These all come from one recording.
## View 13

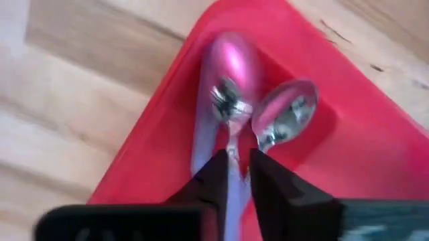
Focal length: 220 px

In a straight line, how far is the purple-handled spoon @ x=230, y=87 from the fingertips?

Roughly 4.1 centimeters

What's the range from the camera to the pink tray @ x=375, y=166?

Roughly 17.2 centimeters

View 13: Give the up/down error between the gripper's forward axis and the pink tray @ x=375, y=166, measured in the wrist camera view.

4.0 centimeters down

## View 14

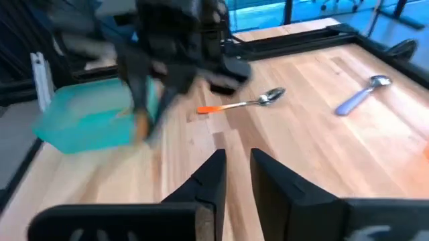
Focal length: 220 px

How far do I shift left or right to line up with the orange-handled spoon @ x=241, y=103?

3.4 centimeters right

